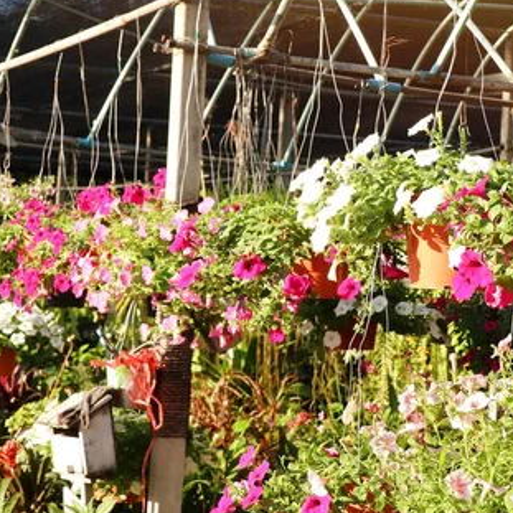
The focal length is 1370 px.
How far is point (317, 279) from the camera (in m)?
3.773
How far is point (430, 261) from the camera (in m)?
3.084
